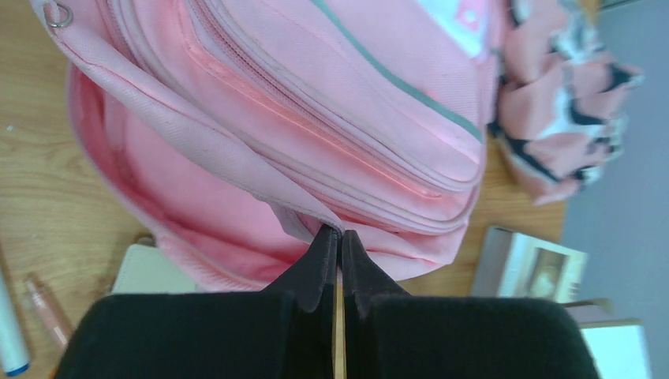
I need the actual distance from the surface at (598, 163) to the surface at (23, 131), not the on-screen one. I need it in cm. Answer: Around 64.2 centimetres, point to point.
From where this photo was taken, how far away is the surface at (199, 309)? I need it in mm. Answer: Its depth is about 34 millimetres.
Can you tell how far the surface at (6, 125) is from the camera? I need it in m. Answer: The surface at (6, 125) sits about 0.233 metres away.
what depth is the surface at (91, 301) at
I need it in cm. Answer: The depth is 27.1 centimetres.
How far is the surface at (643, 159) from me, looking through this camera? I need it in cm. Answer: Roughly 57.1 centimetres.
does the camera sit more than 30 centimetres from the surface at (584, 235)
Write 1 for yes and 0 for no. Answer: 1
